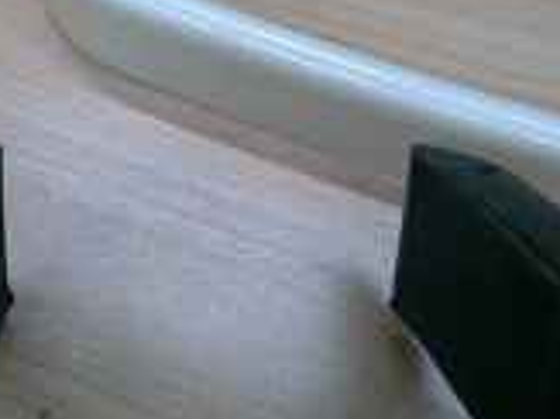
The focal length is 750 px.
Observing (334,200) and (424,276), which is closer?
(424,276)

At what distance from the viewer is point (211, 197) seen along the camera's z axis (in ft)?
0.397

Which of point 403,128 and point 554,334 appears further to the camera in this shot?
point 403,128

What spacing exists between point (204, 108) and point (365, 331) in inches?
1.78

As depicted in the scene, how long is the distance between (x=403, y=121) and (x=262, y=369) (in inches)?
1.70

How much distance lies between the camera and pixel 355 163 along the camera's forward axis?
12.8 cm

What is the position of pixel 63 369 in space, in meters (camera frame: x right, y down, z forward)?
(-0.031, 0.023, 0.104)

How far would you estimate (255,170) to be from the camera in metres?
0.125

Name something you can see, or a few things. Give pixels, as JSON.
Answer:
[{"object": "ring", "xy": [376, 87]}]

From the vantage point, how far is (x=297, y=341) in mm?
113

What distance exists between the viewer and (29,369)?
0.103 m

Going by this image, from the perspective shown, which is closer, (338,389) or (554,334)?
(554,334)

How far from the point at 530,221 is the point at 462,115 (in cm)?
4.0

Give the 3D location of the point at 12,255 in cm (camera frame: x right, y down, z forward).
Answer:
(-4.1, 0.7, 11.1)

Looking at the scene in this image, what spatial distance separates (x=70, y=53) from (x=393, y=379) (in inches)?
3.00

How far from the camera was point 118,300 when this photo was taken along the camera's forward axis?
0.362 ft

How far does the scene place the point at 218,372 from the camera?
10.8 cm

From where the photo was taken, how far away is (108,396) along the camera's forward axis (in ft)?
0.341
